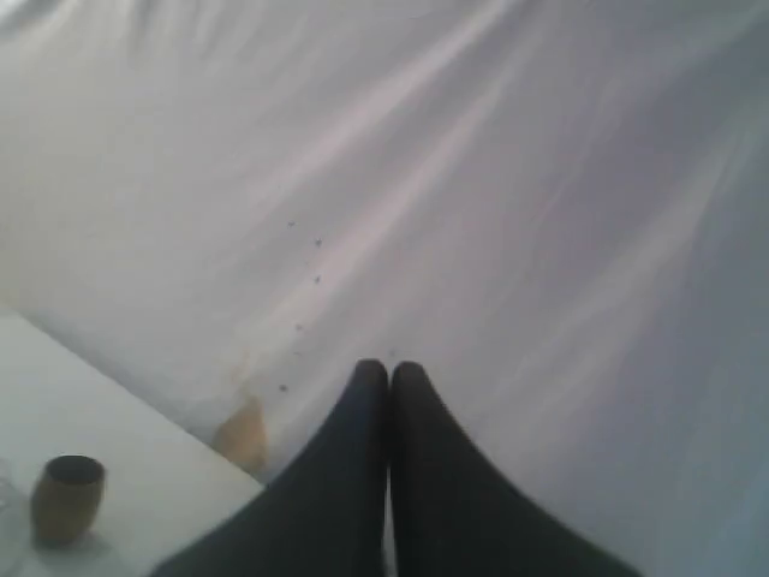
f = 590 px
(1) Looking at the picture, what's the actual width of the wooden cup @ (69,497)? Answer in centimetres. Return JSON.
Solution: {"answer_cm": 8}
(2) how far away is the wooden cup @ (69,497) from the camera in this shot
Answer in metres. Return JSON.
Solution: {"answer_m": 0.65}
